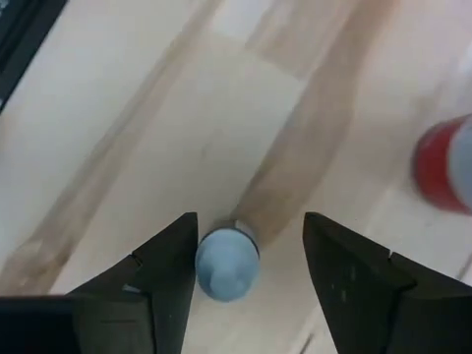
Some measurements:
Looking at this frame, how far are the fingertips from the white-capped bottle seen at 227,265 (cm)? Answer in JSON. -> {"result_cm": 3.2}
